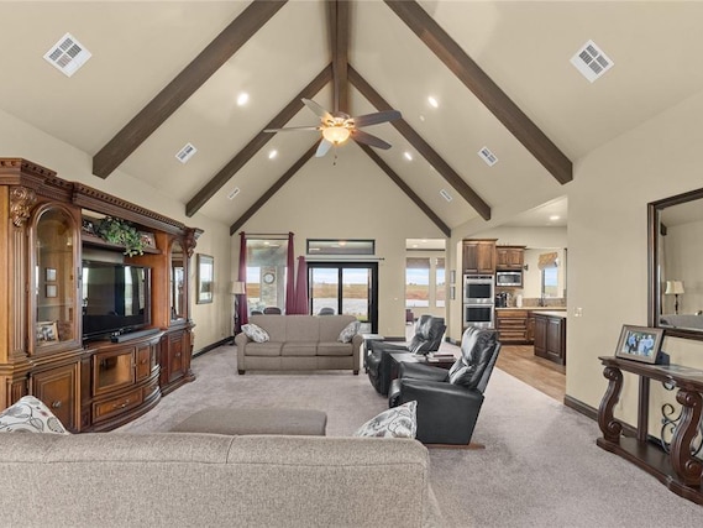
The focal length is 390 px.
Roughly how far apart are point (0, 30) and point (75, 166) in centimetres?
159

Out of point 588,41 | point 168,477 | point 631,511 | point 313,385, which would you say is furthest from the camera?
point 313,385

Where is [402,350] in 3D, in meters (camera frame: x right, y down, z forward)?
(0.73, 1.24, 5.58)

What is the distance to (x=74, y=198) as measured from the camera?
3295 millimetres

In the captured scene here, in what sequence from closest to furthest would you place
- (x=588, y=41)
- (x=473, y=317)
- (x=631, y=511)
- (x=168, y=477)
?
(x=168, y=477)
(x=631, y=511)
(x=588, y=41)
(x=473, y=317)

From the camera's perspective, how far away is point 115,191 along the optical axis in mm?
4903

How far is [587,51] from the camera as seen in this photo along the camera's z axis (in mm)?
3281

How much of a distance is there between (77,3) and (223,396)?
4126 millimetres

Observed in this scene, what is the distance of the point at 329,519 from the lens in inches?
47.6

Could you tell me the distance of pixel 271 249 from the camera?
9.67 m

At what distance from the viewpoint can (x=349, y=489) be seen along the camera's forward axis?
47.4 inches

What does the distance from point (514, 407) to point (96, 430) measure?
169 inches

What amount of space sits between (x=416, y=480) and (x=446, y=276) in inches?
344

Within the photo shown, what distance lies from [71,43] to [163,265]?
2.60 metres

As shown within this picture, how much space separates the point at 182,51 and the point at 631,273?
4952mm

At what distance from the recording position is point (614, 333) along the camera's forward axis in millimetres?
3948

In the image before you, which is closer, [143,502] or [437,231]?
[143,502]

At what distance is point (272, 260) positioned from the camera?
9.68m

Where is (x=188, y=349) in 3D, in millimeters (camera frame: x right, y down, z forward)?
(-2351, 1231, 5603)

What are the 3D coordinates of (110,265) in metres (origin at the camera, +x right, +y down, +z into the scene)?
(-2.60, 0.01, 4.18)

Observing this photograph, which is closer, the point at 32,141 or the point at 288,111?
the point at 32,141

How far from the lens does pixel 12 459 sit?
1.21 meters
